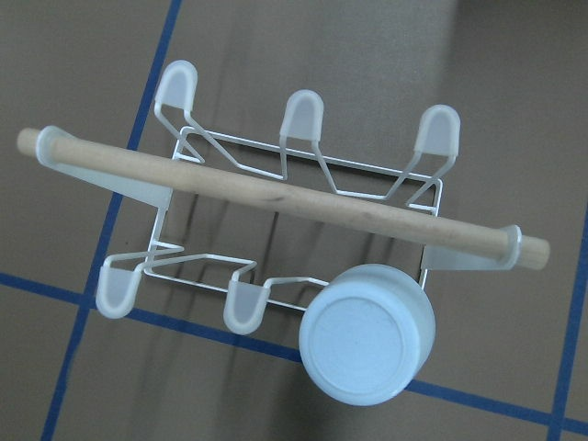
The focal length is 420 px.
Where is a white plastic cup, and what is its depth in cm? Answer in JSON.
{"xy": [368, 326], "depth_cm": 19.7}
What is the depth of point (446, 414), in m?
0.34
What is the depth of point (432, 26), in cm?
38.1
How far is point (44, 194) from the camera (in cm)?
38.3
